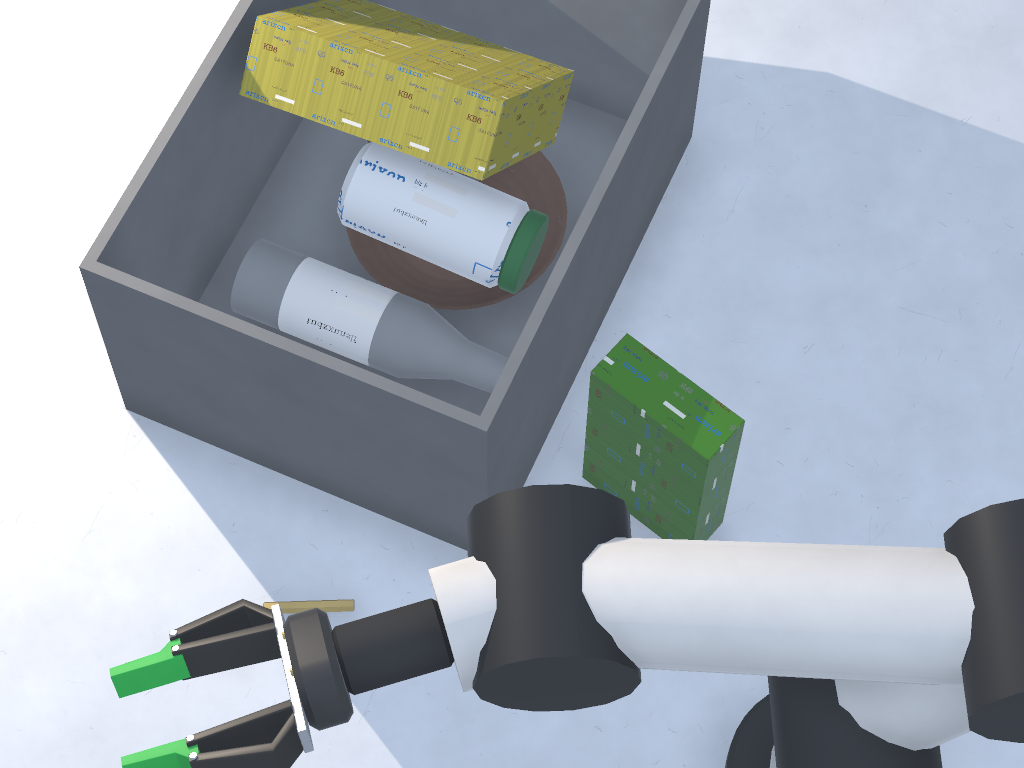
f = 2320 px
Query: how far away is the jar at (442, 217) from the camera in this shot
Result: Approx. 1.69 m.
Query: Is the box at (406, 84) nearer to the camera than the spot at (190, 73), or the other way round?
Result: The box at (406, 84).
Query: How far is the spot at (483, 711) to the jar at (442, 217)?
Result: Approx. 0.36 m.
